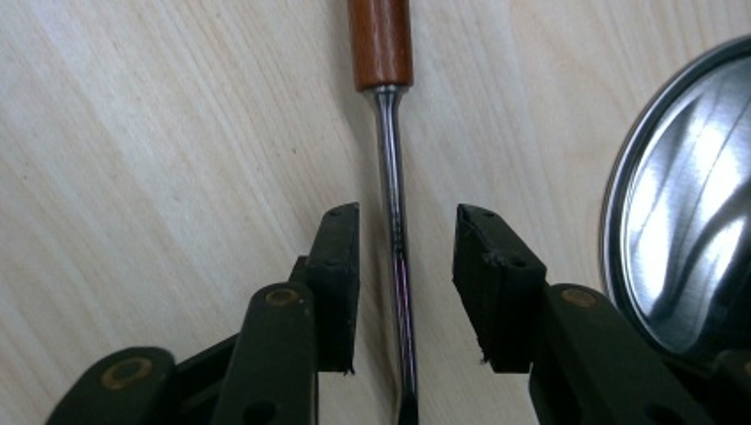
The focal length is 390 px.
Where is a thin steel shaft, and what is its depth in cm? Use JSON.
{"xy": [387, 92], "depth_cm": 10.7}
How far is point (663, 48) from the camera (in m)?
0.141
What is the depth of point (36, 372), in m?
0.120
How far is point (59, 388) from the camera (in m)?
0.122
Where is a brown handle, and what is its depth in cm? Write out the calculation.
Pixel: (379, 48)
Edge pixels: (351, 46), (409, 42)
Size in pixels = √((409 − 351)² + (46 − 42)²) = 58 px
Real size ≈ 1.6 cm
Distance = focal length × real size / size in pixels = 390 × 1.6 / 58 = 10.8 cm
